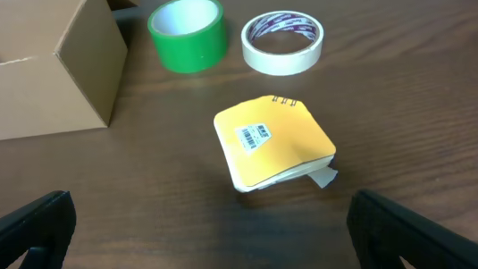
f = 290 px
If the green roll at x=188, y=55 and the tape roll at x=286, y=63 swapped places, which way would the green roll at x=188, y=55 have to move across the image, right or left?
Right.
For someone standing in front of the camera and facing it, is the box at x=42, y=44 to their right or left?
Right.
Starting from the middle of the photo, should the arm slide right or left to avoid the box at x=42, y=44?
Right.
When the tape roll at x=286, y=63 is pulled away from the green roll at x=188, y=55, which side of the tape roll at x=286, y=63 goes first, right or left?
Right.
